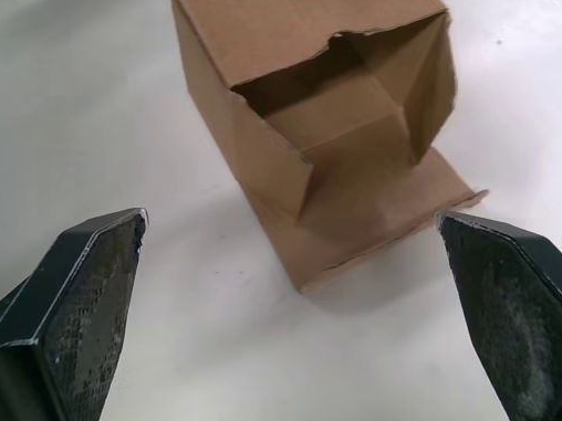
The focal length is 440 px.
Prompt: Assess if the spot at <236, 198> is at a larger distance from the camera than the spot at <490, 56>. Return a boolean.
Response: False

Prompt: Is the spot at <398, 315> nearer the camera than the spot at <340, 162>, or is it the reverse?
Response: The spot at <398, 315>

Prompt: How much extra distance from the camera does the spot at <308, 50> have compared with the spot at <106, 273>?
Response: 9.1 cm

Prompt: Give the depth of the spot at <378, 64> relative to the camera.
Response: 22.3 cm

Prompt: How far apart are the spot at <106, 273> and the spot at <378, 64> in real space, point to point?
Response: 18.8 cm

